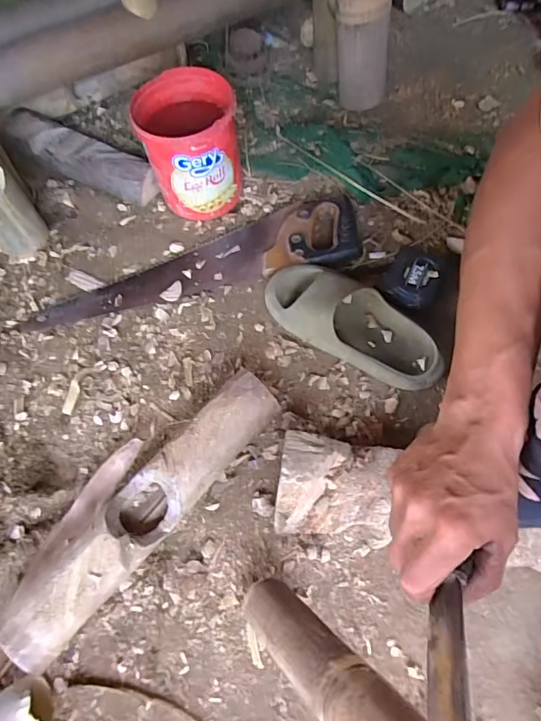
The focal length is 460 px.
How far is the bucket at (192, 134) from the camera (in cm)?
68.2
